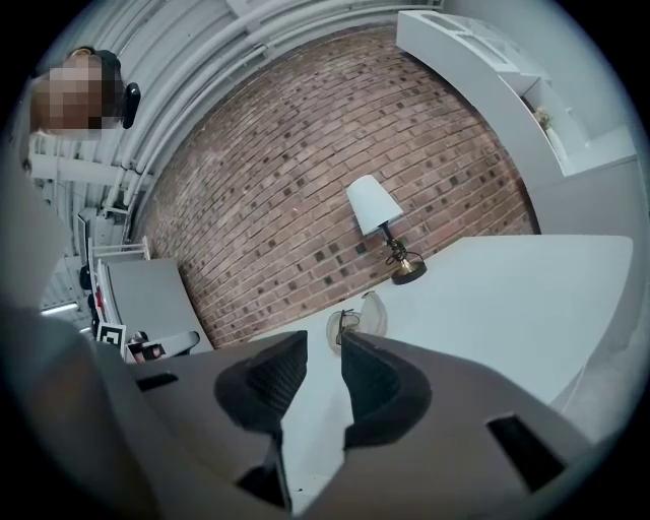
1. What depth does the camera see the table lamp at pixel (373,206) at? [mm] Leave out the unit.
461
